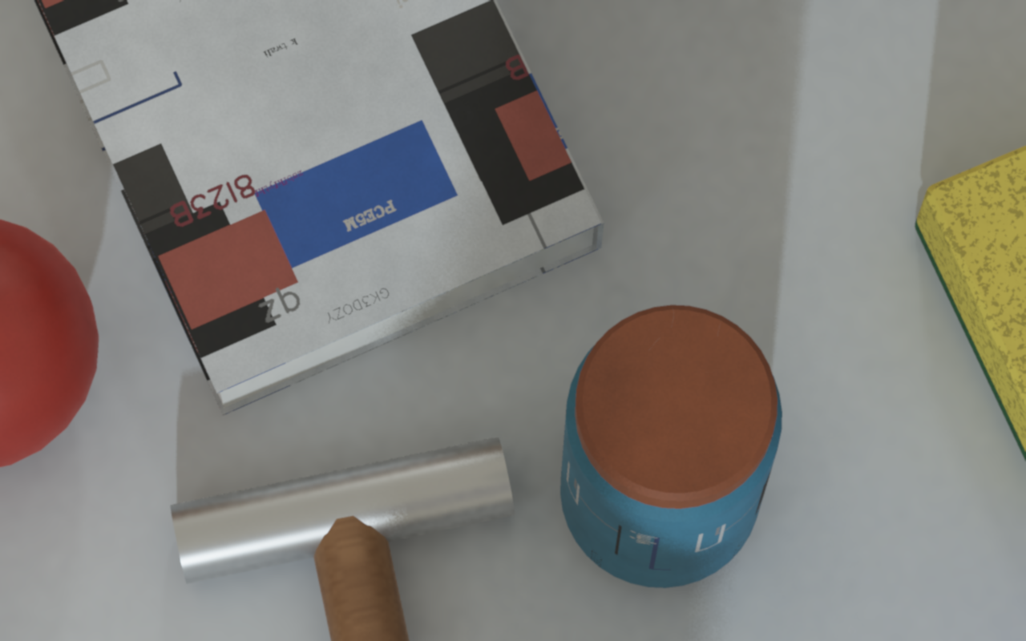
- distance camera to the jar @ [668, 445]: 4 ft
- estimated depth of point [381, 486]: 5 ft
- viewer distance to point [509, 582]: 5 ft
- point [206, 534] depth from viewpoint: 5 ft
- point [131, 275] distance from viewpoint: 5 ft
- depth reading for point [195, 15]: 5 ft
